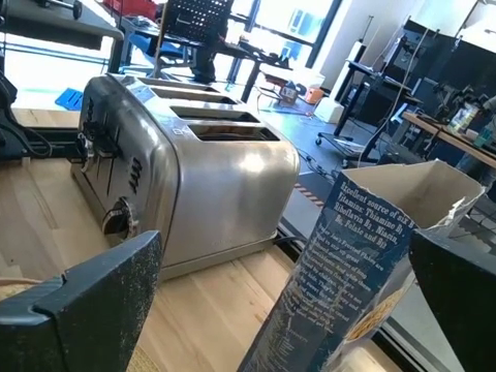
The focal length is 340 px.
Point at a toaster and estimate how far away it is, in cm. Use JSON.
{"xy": [185, 171], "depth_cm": 36.3}
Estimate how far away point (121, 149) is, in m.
0.405
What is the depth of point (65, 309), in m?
0.061
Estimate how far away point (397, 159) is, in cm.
307.5
